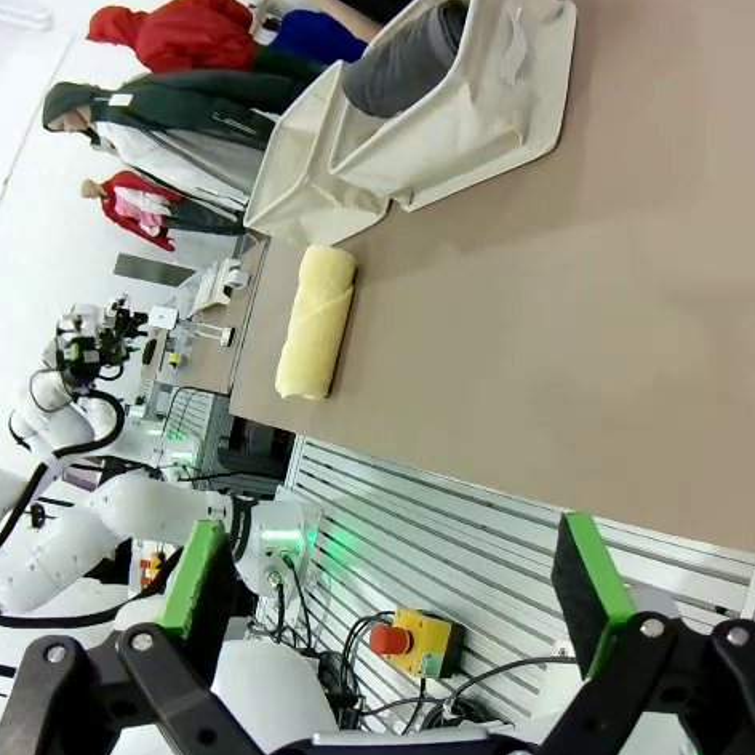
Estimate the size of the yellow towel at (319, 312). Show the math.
Physical size ≈ 21.2 cm
Edge pixels: (300, 396), (334, 248)
Size in pixels = √((334 - 300)² + (396 - 248)²) = 152 px
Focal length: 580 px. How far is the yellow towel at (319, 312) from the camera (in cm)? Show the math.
Distance from the camera = focal length × physical size / size in pixels = 580 × 21.2 / 152 = 80.9 cm
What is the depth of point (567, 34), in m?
0.516
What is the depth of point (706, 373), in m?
0.340
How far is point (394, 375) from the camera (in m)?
0.672
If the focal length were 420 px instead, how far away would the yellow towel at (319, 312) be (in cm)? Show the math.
Distance from the camera = focal length × physical size / size in pixels = 420 × 21.2 / 152 = 58.6 cm
